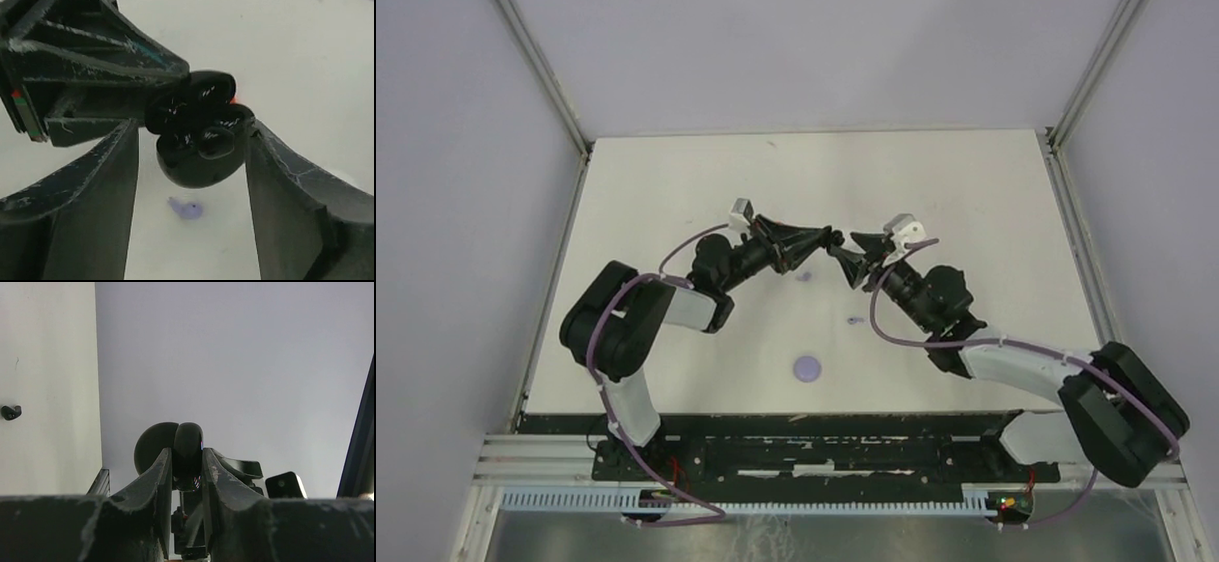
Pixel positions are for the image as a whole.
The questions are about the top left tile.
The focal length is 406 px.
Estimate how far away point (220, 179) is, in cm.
18.7
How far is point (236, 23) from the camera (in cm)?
55.1
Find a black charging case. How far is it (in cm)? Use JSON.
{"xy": [199, 143], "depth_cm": 17.4}
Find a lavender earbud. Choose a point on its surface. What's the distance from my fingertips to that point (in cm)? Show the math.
Where the fingertips would meet: at (191, 127), depth ≈ 14.9 cm
Lavender earbud: at (187, 207), depth ≈ 34.4 cm
Ahead = object depth - fingertip depth = 34.4 - 14.9 = 19.5 cm
Right of the fingertips ≈ -0.6 cm
Down from the fingertips ≈ 9.1 cm
Straight-line distance = √(ahead² + right² + down²) = √(19.5² + (-0.6)² + 9.1²) = 21.5 cm
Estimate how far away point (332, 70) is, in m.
0.476
